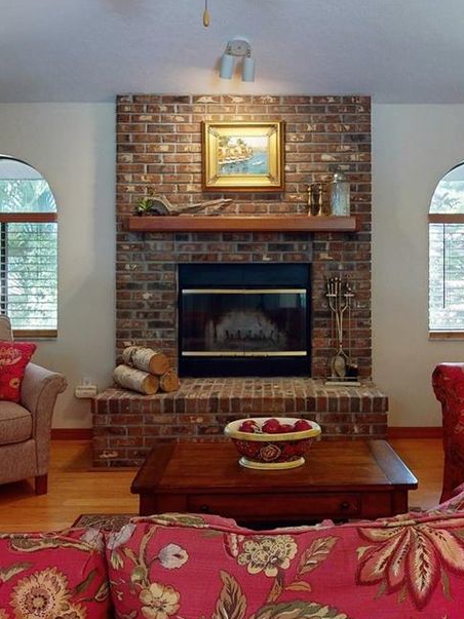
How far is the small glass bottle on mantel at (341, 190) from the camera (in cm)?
415.2
